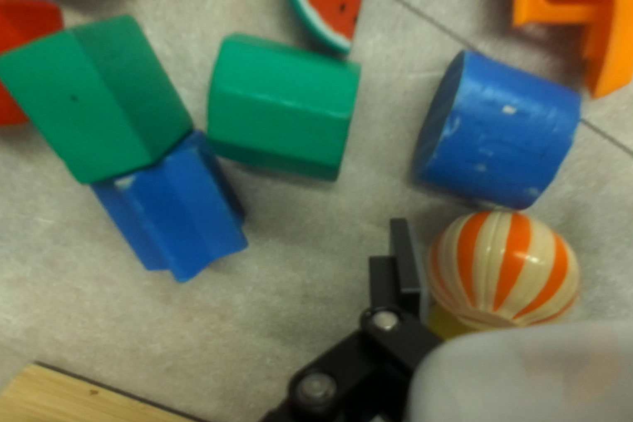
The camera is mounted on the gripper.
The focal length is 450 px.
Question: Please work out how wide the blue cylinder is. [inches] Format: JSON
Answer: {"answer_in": 1.8}

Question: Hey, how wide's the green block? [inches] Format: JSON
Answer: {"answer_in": 1.6}

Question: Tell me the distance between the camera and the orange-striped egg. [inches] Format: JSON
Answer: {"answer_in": 5.7}

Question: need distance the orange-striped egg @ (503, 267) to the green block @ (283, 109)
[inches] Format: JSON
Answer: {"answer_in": 3.3}

